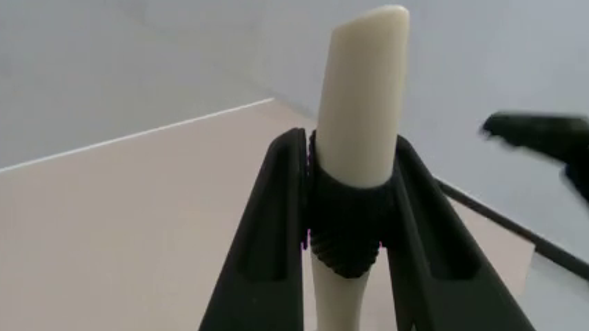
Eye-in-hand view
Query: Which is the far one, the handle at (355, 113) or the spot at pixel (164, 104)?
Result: spot at pixel (164, 104)
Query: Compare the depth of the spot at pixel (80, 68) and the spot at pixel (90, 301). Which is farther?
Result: spot at pixel (80, 68)
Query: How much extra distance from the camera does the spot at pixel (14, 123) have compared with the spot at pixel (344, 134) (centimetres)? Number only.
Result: 47.6
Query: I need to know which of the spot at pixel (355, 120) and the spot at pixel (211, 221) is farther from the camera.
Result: spot at pixel (211, 221)
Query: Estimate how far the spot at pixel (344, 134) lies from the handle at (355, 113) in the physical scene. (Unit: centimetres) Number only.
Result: 0.5
